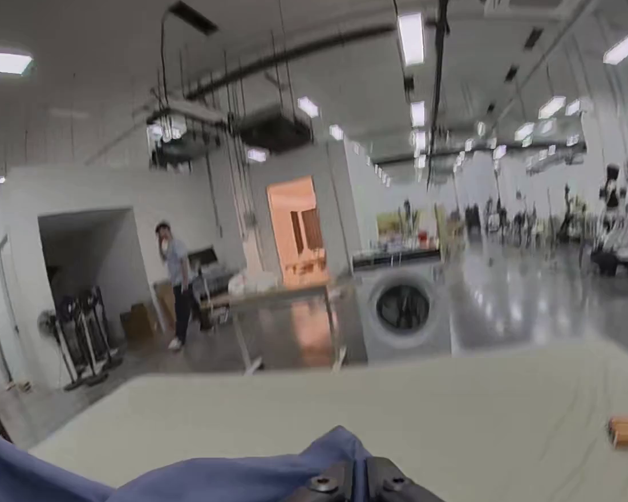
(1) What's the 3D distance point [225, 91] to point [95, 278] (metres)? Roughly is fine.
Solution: 4.87 metres
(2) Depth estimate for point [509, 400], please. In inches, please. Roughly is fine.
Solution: 24 inches
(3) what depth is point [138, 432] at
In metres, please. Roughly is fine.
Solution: 0.85 metres
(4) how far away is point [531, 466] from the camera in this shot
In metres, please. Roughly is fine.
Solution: 0.39 metres
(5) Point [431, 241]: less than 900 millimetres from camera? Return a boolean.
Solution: false
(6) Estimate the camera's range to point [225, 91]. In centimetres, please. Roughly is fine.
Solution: 687 centimetres
